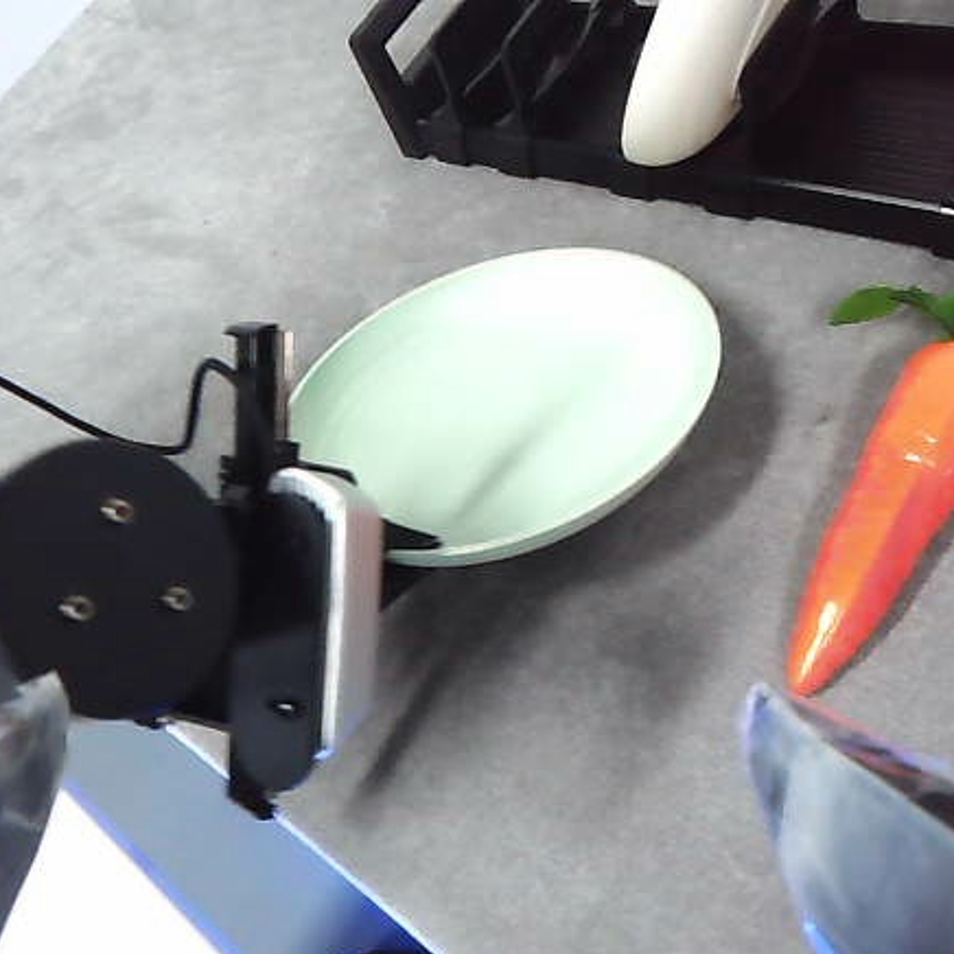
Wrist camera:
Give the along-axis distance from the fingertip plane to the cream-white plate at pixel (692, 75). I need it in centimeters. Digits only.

29.6

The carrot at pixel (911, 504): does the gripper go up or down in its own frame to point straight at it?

down

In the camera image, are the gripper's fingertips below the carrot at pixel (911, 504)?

yes

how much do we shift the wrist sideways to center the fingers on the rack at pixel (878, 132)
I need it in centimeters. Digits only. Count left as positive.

-21.4

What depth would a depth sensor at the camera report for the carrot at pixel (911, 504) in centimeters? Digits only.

34.4

